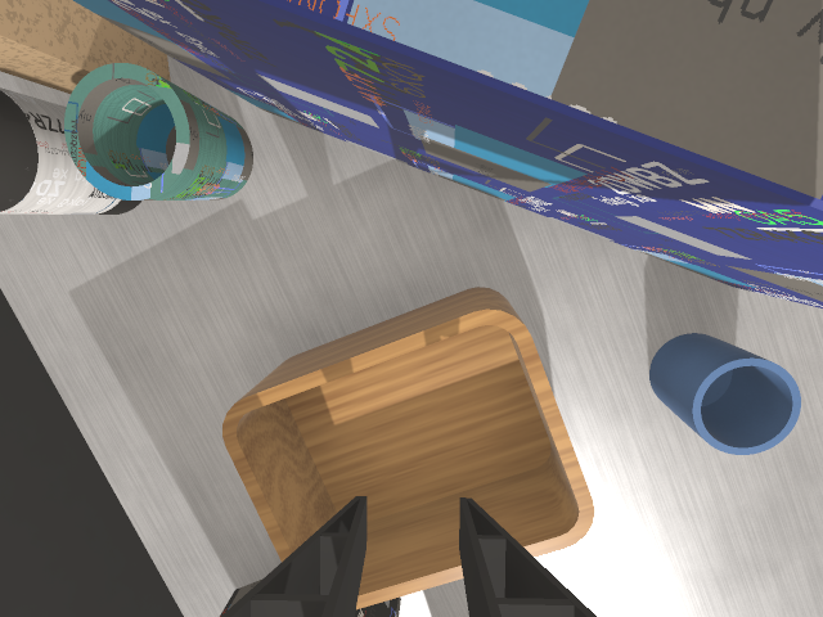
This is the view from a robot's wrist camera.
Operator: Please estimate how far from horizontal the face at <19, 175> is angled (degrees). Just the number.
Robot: 90
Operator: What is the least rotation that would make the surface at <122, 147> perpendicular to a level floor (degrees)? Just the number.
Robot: 2
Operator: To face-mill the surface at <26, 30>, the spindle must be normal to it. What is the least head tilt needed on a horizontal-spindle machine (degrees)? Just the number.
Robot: 0
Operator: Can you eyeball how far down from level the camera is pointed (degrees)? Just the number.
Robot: 79
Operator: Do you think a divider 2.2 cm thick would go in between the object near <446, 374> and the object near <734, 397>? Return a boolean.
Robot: true
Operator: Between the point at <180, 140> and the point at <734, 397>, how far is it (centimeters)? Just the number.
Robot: 24.4
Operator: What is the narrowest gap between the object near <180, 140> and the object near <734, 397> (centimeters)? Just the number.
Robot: 20.1
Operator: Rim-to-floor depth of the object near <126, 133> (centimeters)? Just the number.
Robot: 5.7
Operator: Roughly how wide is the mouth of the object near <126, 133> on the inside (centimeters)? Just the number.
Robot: 3.5
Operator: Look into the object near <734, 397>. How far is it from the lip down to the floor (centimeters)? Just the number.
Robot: 3.8
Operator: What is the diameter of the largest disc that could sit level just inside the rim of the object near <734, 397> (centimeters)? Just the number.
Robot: 3.2
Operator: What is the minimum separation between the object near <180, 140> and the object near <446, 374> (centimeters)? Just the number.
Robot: 7.8
